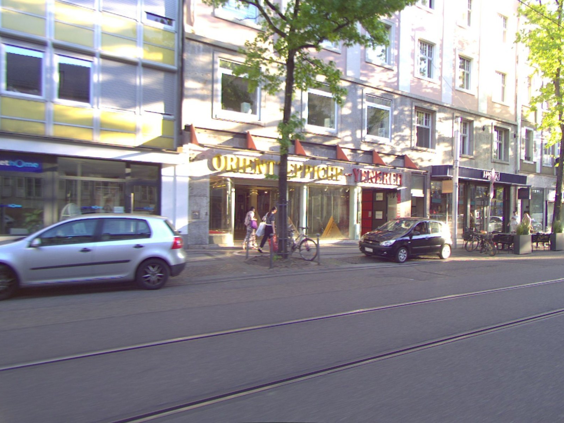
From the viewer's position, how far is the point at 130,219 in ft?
22.7

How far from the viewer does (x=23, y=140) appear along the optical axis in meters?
10.4

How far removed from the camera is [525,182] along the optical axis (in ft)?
76.3

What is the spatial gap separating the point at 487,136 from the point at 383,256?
1586cm

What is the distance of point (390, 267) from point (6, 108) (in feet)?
40.1

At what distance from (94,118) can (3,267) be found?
693cm

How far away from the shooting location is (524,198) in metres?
27.1

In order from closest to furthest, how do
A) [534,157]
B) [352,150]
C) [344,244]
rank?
[344,244] < [352,150] < [534,157]

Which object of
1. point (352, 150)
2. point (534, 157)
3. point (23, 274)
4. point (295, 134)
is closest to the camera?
point (23, 274)

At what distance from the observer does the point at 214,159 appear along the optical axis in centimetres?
1358

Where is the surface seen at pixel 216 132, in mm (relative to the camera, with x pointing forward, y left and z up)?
(13691, 2556, 2977)

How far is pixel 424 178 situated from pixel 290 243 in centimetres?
1141

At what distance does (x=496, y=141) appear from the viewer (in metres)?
24.1

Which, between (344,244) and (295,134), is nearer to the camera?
(295,134)

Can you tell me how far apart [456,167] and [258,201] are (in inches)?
468

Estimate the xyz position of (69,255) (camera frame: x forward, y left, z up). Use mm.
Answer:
(6380, 3910, -776)

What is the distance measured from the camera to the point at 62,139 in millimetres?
10845

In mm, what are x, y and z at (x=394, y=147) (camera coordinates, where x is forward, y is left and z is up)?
(18584, -5998, 3304)

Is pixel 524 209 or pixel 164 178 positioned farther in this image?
pixel 524 209

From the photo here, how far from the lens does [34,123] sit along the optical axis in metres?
10.7

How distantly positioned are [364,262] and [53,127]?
35.0 feet

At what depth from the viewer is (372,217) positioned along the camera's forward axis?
20.0 m

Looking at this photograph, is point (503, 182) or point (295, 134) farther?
point (503, 182)
